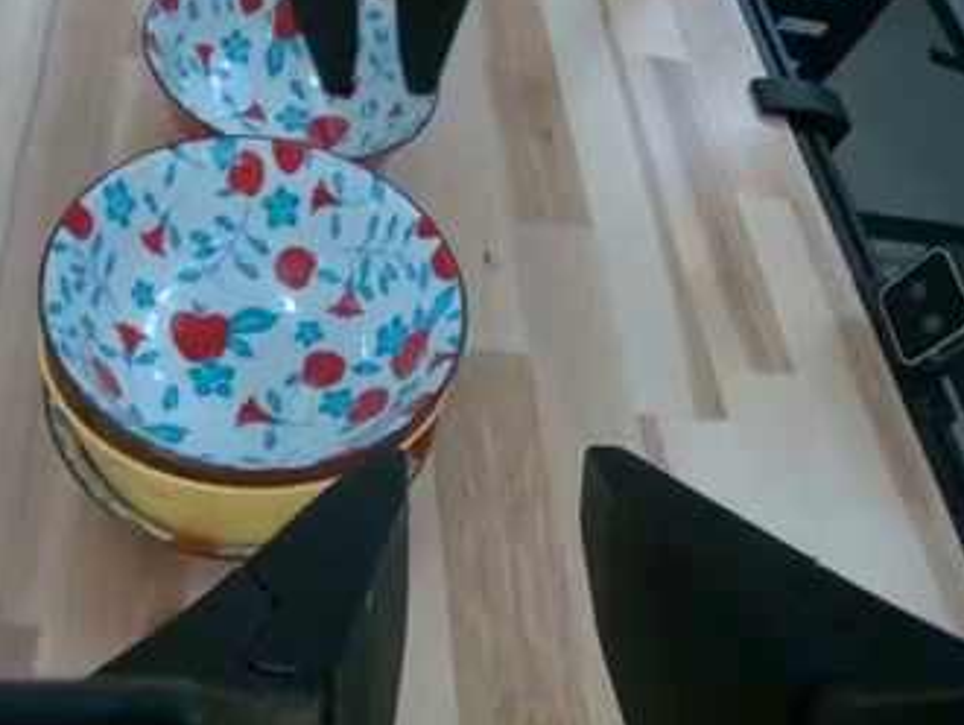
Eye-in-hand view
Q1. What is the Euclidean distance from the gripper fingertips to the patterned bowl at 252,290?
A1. 0.223m.

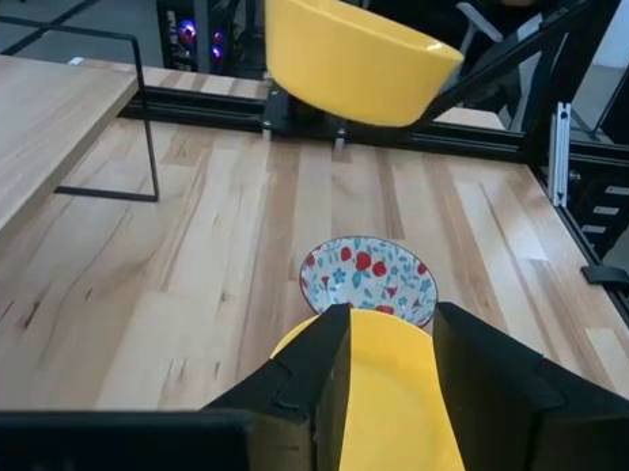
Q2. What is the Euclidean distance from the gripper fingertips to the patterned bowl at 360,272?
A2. 0.323m.

